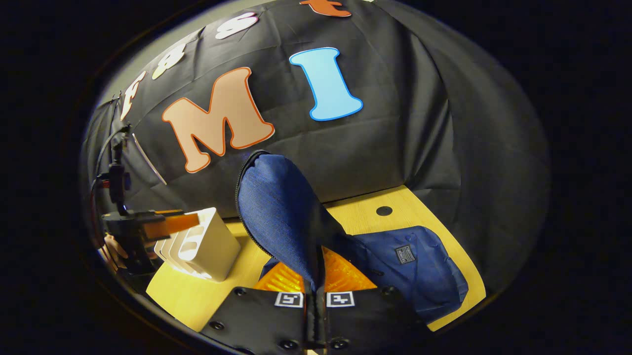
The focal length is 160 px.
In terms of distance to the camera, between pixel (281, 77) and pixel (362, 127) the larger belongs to pixel (362, 127).
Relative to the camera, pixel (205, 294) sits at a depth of 0.347 m.
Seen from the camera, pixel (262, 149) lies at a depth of 0.521 m.
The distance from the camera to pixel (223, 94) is 0.395 m.
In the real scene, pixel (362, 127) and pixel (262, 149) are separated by 0.358 m, point to point.
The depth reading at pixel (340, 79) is 0.422 m.
